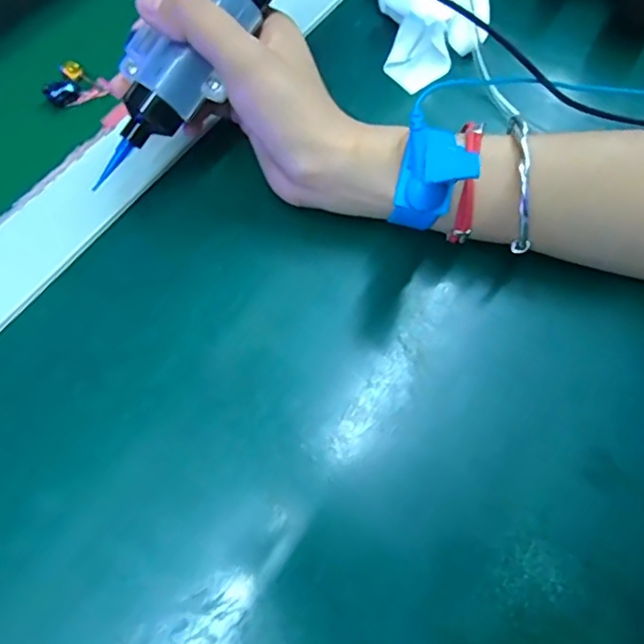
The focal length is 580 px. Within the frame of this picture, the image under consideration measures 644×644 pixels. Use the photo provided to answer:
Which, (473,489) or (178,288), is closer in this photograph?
(473,489)

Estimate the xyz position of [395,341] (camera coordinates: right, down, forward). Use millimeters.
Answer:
(33, 8, 257)

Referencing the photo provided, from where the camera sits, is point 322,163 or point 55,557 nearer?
point 55,557

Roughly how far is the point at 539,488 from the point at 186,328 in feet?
0.523

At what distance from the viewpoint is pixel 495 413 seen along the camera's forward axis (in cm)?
24.6

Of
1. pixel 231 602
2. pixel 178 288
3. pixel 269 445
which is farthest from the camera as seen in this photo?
pixel 178 288

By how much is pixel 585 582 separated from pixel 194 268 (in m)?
0.202

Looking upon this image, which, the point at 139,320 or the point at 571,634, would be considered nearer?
the point at 571,634

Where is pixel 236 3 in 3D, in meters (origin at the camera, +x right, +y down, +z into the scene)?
(-0.035, -0.131, 0.232)

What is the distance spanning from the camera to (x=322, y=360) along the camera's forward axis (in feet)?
0.820

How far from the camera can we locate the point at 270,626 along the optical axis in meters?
0.207

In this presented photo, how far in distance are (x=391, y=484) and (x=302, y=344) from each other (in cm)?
6.9

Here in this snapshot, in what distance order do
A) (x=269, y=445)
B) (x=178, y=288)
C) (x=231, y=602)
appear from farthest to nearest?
(x=178, y=288) > (x=269, y=445) > (x=231, y=602)

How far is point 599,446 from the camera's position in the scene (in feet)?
0.797

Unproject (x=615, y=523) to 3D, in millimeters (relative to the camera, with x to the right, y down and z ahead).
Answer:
(114, 78, 229)

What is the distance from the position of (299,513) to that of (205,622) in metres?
0.048

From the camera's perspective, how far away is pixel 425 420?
242mm

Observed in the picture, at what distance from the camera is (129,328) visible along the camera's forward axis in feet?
0.819

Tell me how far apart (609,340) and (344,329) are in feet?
0.398

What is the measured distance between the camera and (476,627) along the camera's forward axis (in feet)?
0.691

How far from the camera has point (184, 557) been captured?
213 mm

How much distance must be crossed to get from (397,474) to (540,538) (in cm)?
5.9

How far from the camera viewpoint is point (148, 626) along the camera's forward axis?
0.674 ft
